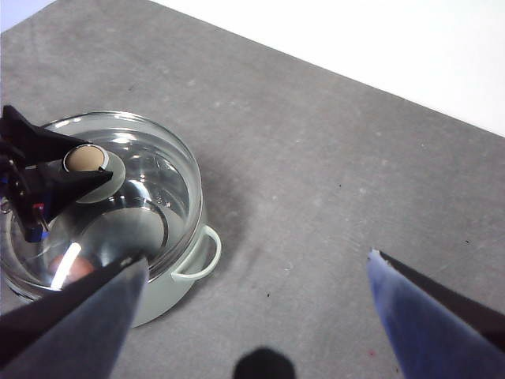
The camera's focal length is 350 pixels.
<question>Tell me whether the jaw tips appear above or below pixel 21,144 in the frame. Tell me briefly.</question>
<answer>The jaw tips appear below pixel 21,144 in the frame.</answer>
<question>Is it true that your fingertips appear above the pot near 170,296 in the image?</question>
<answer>Yes.</answer>
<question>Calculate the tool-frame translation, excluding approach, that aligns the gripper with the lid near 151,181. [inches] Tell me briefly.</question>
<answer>Move 6.2 in left and 4.2 in down.</answer>
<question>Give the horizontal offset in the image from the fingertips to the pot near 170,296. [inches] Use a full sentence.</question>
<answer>Taken left-right from the claw, the pot near 170,296 is located 4.2 in left.</answer>
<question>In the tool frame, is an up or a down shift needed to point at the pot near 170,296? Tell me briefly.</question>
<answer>Shift down.</answer>
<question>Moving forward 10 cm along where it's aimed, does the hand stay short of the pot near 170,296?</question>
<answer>yes</answer>
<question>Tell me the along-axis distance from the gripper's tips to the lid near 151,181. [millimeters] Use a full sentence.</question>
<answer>In the pointing direction, the distance still to close between the jaws and the lid near 151,181 is 375 mm.</answer>
